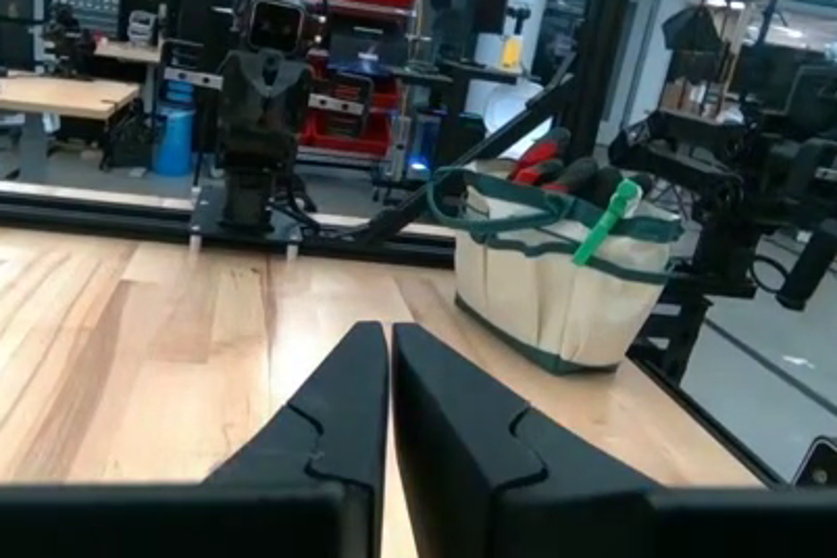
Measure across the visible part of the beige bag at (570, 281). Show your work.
Actual size: about 17.8 cm
Edge pixels: (457, 259), (657, 298)
Apparent size = sqrt((657 - 457)^2 + (298 - 259)^2) = 204 px
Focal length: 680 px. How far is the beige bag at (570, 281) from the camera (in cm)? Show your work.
Depth = focal length * actual size / apparent size = 680 * 17.8 / 204 = 59.3 cm
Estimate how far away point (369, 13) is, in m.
4.522
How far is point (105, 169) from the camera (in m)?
3.783
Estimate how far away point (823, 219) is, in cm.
68.6
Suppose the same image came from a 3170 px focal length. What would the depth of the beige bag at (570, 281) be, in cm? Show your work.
Depth = focal length * actual size / apparent size = 3170 * 17.8 / 204 = 276.6 cm
